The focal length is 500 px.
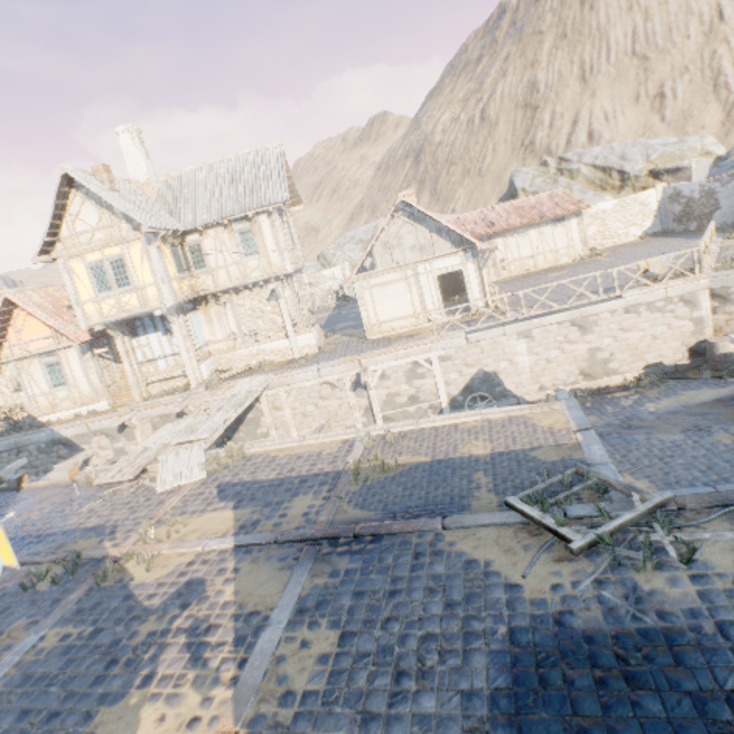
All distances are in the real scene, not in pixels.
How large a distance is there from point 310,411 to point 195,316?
7.59 metres

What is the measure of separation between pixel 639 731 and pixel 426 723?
1.83 metres

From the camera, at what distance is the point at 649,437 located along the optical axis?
618 inches

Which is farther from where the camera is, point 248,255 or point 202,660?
point 248,255

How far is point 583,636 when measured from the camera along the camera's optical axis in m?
5.57

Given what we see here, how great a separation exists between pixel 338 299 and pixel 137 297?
22.5 metres

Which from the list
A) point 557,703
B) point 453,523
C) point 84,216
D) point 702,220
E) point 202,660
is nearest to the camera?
point 557,703

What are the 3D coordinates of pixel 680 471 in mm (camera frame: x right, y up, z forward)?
(8130, -2677, 13692)

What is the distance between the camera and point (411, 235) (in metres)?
22.2

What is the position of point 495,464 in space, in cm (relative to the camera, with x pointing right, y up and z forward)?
(235, -177, 955)

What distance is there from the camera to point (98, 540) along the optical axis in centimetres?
1029

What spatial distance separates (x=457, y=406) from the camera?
2059cm

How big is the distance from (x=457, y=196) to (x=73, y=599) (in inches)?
2657

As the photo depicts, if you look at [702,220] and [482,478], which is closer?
[482,478]

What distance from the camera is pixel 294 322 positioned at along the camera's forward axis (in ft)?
77.2

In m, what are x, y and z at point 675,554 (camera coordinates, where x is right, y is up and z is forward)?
(3.66, -2.20, 6.32)

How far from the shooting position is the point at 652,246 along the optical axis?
97.0ft

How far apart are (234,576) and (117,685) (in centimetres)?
205

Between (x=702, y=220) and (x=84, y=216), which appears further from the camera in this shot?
(x=702, y=220)

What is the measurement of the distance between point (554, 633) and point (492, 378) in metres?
15.1

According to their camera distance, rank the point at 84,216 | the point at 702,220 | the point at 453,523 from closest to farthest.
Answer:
the point at 453,523
the point at 84,216
the point at 702,220

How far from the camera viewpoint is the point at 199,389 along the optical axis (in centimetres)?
2095

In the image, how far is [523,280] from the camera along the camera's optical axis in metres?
29.2
